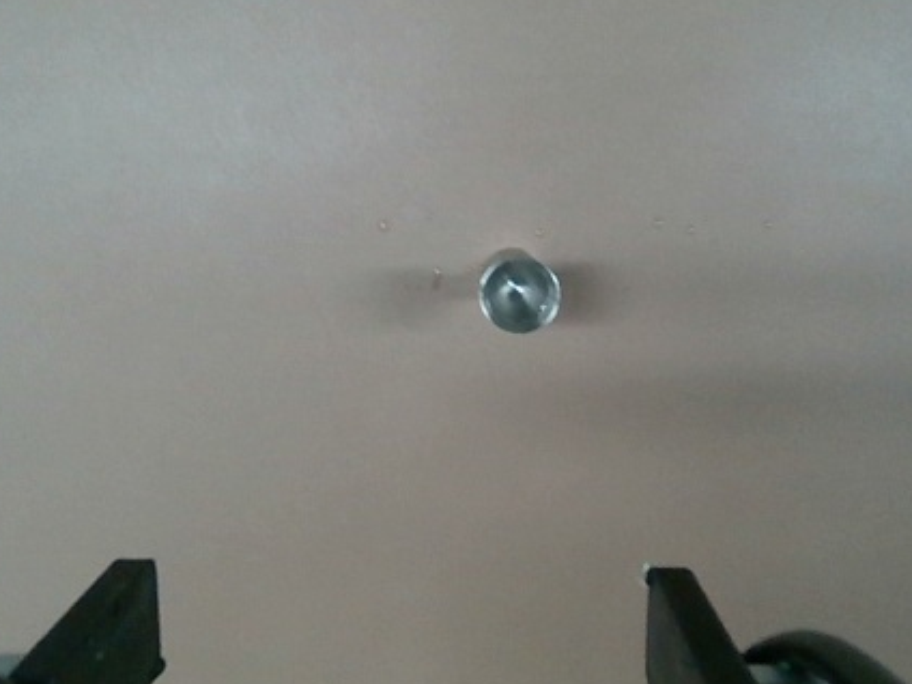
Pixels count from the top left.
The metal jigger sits fifty-one centimetres from the camera.
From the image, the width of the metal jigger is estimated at five centimetres.
